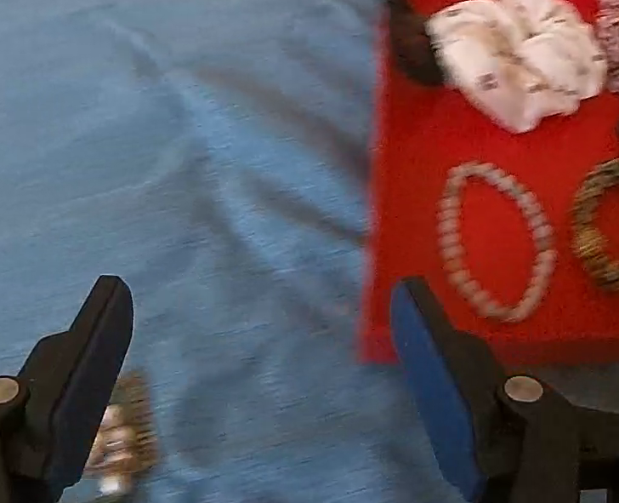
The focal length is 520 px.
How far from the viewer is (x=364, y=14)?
11.63 inches

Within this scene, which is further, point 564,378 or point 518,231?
point 518,231

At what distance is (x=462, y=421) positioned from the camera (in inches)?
3.05

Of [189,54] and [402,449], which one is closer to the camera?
[402,449]

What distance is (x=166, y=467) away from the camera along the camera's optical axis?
0.17 m

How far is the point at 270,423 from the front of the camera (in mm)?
177

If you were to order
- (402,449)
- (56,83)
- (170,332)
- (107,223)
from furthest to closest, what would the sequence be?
(56,83), (107,223), (170,332), (402,449)

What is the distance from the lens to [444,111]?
234 millimetres

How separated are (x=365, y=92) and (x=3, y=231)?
0.636 ft

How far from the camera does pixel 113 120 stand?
0.819 feet

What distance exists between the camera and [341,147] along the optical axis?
0.24 meters

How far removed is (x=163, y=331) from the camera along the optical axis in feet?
0.64

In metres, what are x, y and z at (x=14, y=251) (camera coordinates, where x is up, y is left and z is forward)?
(-0.005, 0.131, 0.209)

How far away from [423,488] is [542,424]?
0.11 meters

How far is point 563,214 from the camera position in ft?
0.67

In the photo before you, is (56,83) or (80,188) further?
(56,83)

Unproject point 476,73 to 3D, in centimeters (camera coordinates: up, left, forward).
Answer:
(7.2, -7.2, 20.3)

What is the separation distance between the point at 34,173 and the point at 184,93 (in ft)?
0.29

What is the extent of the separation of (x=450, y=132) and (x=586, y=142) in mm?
69

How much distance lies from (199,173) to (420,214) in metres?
0.10

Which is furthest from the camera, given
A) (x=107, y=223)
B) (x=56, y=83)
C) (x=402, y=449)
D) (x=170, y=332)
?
(x=56, y=83)

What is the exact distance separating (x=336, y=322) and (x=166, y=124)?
0.428 feet

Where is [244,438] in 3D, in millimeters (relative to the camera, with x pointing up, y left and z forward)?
(-66, 21, 173)
